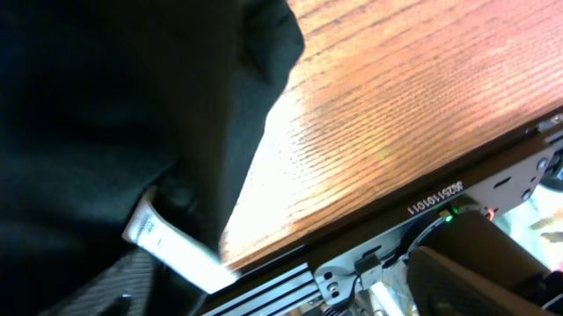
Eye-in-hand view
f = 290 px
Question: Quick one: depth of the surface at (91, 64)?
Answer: roughly 101 millimeters

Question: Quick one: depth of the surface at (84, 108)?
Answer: roughly 106 millimeters

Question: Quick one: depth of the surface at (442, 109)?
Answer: roughly 184 millimeters

